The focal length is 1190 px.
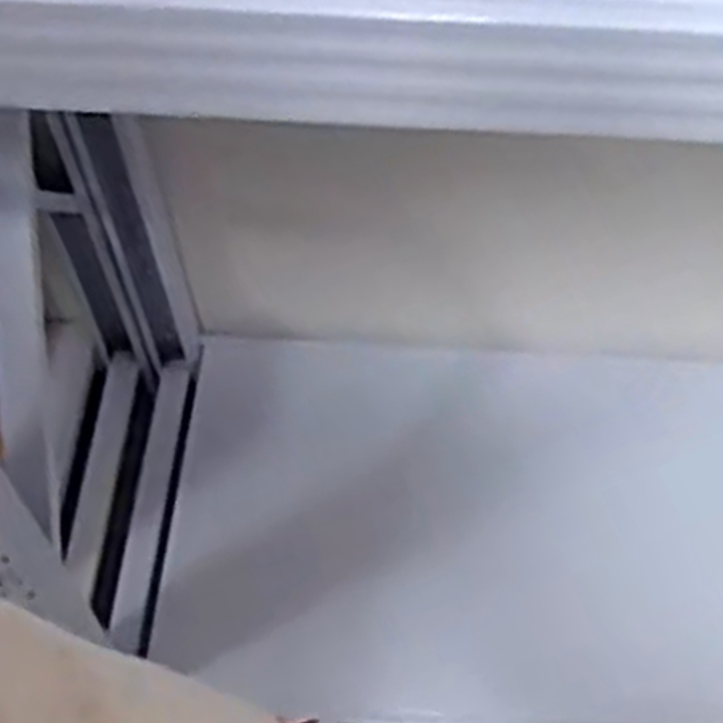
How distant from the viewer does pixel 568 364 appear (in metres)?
1.181

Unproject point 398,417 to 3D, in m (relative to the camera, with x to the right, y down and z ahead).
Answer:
(0.038, 0.057, 1.193)

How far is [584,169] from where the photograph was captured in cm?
102.3

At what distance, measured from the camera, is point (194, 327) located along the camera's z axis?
124.7 centimetres

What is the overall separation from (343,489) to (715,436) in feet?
1.233

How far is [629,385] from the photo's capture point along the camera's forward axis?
1175 millimetres

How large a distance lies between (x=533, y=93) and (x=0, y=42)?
0.176 m

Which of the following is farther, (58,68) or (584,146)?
(584,146)

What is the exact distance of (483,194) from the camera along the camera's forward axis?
41.85 inches

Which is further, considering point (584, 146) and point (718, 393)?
point (718, 393)

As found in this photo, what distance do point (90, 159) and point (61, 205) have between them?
0.084 meters

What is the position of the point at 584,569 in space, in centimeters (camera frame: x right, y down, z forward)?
(22.6, 21.1, 118.5)

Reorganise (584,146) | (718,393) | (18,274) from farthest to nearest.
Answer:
1. (718,393)
2. (584,146)
3. (18,274)

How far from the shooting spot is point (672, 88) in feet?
1.290

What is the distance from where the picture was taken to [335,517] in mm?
1194

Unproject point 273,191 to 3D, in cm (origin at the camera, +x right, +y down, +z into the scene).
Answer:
(-7.8, -15.2, 110.0)

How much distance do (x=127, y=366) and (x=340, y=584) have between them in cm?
32.6

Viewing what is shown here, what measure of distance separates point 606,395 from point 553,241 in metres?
0.179

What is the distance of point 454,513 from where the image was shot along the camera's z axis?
46.98 inches

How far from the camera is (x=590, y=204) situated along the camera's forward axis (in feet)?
3.473

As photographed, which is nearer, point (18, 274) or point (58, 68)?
point (58, 68)

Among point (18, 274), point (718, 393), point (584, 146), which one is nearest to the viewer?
point (18, 274)

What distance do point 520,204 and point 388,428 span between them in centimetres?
26.8
